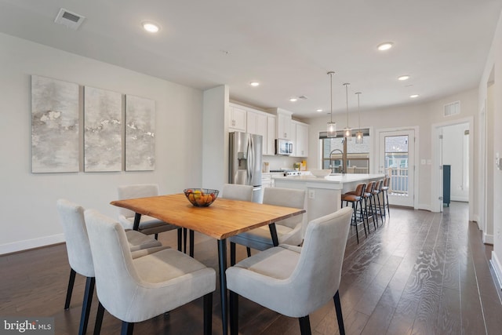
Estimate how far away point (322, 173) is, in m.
3.934
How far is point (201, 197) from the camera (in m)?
2.002
